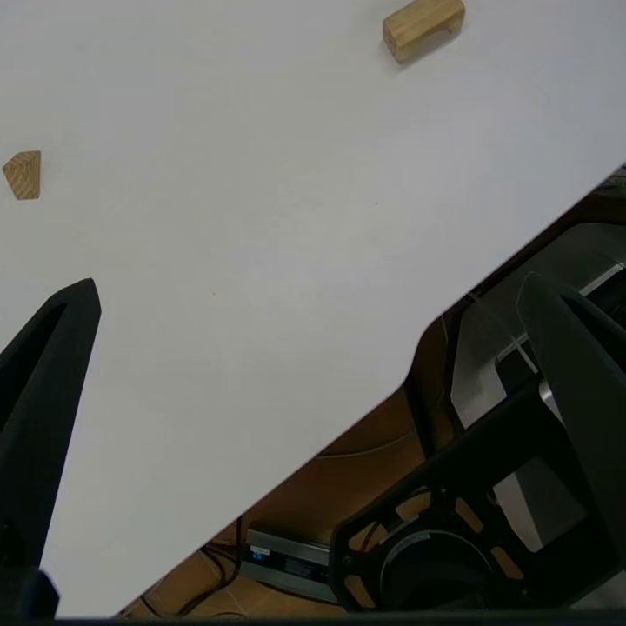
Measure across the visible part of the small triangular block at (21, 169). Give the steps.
Actual size ≈ 4.4 cm
Edges: (21, 152), (21, 199)
Size in pixels = 199 - 152 = 47 px
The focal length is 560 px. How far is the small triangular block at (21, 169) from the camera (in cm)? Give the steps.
Depth = focal length · actual size / size in pixels = 560 · 4.4 / 47 = 52.4 cm
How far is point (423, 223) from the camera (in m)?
0.47
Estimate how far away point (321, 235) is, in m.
0.49
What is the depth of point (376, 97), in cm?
48.3
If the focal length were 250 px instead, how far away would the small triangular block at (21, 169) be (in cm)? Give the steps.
Depth = focal length · actual size / size in pixels = 250 · 4.4 / 47 = 23.4 cm
